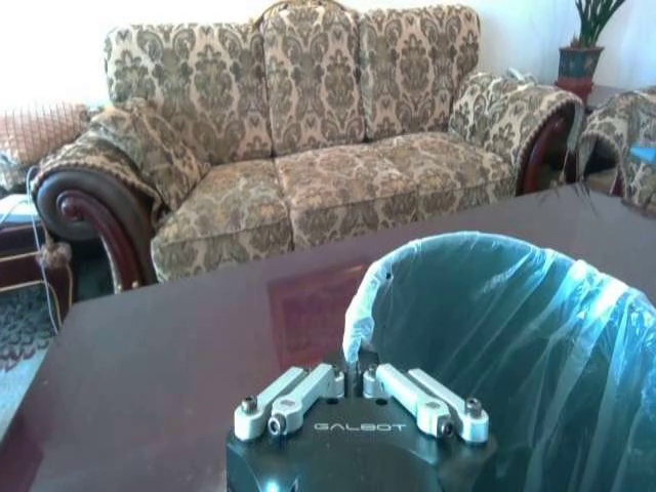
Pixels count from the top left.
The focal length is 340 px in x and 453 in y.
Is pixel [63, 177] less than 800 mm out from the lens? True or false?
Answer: False
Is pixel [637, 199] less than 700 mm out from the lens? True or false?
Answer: False
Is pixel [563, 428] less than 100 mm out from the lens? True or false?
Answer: False
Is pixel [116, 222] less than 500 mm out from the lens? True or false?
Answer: False
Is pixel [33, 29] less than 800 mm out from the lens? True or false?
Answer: False
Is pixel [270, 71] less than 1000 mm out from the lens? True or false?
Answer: False
